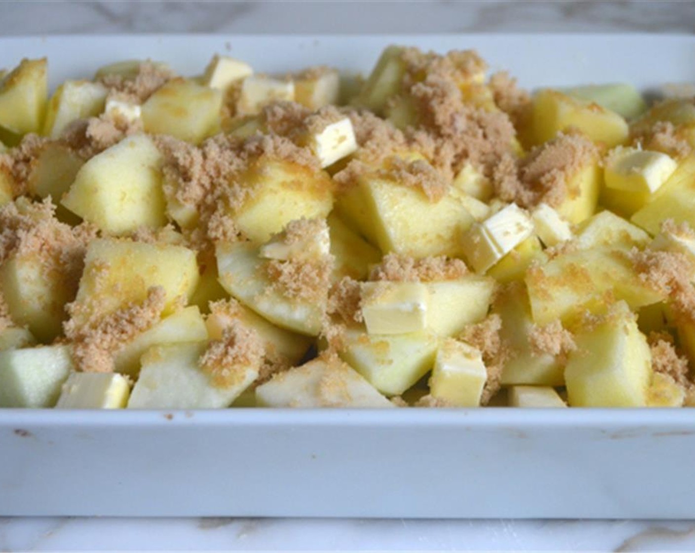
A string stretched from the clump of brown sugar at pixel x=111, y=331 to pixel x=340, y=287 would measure 2.3in.
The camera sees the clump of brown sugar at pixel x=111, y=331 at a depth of 13.5in.
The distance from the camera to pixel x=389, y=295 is 13.6in.
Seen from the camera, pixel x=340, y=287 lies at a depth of 14.1in.
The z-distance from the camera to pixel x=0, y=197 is 15.4in.
